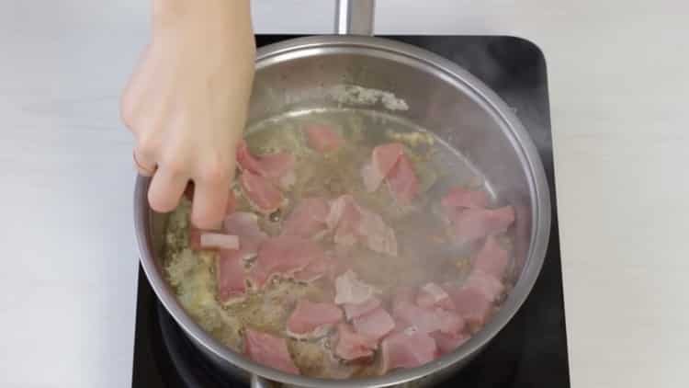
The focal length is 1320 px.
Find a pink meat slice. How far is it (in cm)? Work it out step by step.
Position in the image: (283, 257)
Edge pixels: (249, 272), (316, 244)
Span in pixels = √((316 − 249)² + (272 − 244)²) = 73 px
True span ≈ 4.2 cm
Depth = focal length × true span / span in pixels = 1320 × 4.2 / 73 = 75.9 cm
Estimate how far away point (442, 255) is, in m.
0.784
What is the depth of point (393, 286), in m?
0.767
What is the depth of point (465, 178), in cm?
82.8
